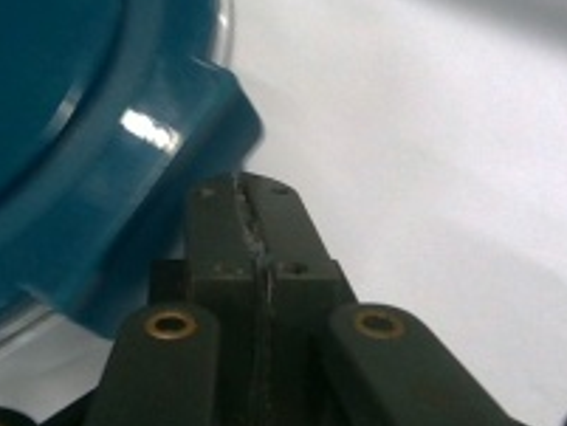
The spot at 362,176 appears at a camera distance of 17.5 centimetres.
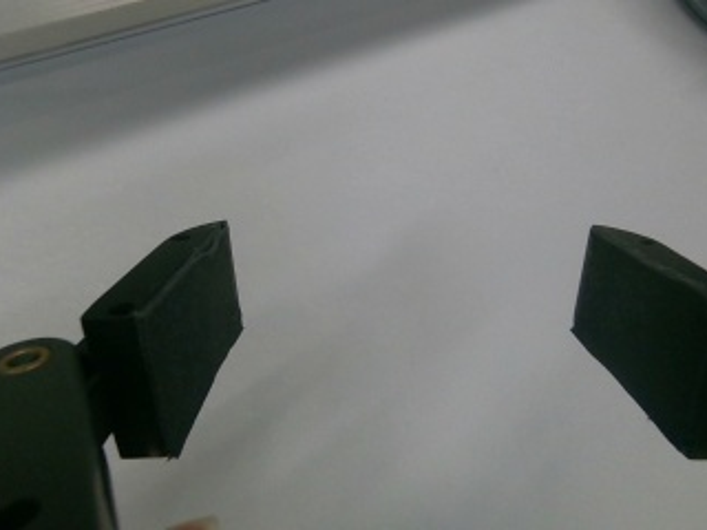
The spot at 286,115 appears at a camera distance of 19.4 centimetres.
